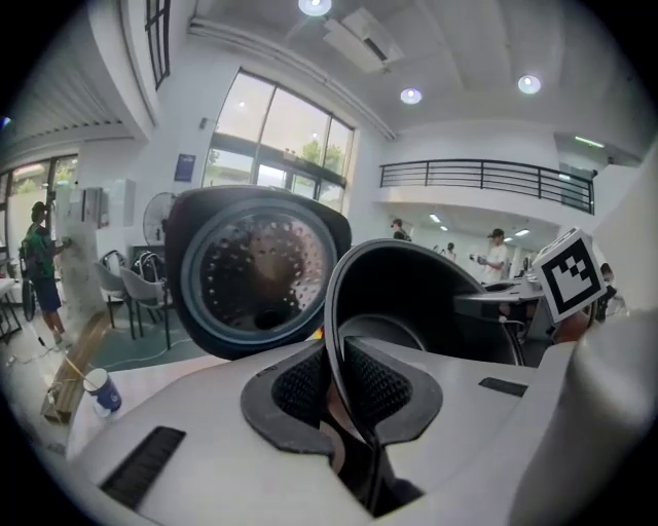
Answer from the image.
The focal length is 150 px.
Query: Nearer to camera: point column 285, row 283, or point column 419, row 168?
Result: Point column 285, row 283
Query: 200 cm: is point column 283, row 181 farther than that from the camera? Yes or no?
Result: Yes
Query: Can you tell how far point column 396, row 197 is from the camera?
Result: 438 cm
